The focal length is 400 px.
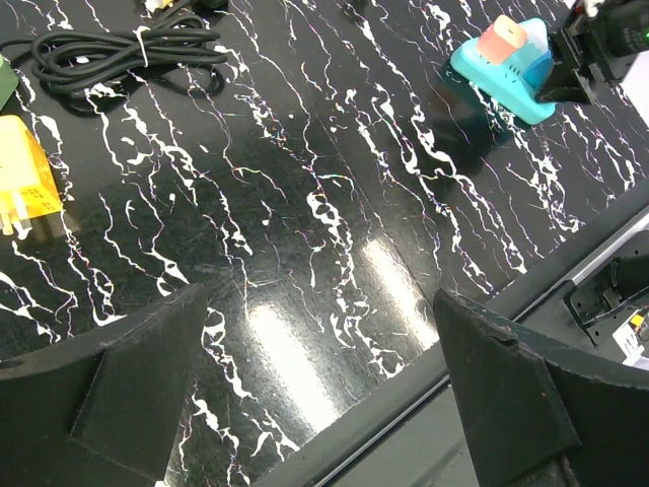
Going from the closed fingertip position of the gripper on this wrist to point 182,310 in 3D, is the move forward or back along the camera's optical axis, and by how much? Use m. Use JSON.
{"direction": "back", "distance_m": 0.024}

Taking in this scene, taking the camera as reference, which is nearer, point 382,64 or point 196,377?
point 196,377

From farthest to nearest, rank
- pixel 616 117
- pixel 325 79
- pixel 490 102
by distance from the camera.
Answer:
pixel 616 117, pixel 490 102, pixel 325 79

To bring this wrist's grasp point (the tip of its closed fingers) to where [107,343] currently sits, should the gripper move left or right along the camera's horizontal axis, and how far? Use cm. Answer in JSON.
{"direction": "left", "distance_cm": 4.7}

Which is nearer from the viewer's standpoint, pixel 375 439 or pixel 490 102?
pixel 375 439

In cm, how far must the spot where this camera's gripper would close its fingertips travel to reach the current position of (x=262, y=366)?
23.4

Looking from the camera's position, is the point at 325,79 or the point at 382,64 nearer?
the point at 325,79

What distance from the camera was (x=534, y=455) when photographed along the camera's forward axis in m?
0.08

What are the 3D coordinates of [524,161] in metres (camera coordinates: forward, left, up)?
(0.522, -0.264, 0.114)

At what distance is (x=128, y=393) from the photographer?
0.299 ft

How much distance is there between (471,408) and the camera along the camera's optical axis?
116mm

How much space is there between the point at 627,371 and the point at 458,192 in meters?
0.42

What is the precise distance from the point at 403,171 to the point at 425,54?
18.1 centimetres

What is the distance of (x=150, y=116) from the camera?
383 millimetres

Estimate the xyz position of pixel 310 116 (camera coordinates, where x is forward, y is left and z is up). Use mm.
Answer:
(438, 17, 145)

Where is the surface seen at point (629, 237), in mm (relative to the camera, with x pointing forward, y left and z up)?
(551, -428, 13)

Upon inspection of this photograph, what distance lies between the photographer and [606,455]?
63 millimetres

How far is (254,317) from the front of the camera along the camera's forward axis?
1.201ft

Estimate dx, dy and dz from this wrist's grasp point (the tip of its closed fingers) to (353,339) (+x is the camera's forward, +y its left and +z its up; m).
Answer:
(0.241, -0.029, -0.072)

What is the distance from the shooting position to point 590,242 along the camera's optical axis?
1.745ft

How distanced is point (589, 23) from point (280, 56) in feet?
1.04

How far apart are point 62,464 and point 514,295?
484 mm

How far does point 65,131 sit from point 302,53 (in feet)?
0.86

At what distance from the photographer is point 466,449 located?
394mm

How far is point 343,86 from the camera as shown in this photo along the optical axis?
1.513 feet

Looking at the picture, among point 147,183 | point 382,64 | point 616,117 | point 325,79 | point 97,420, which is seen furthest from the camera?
point 616,117

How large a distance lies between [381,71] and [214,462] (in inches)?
17.95
